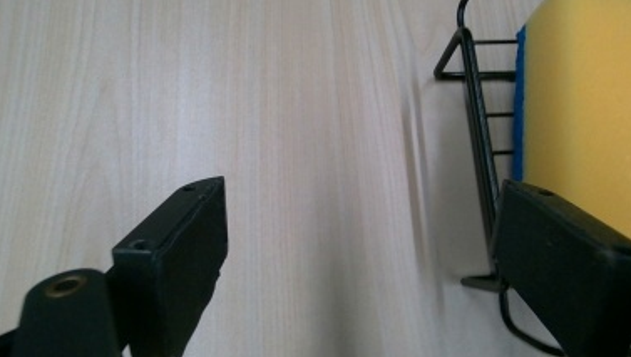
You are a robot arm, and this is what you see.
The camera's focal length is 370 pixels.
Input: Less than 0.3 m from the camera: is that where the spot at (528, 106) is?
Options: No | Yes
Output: Yes
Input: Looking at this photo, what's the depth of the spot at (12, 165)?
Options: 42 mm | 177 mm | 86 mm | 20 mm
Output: 177 mm
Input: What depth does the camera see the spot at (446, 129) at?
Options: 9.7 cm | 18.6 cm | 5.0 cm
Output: 18.6 cm
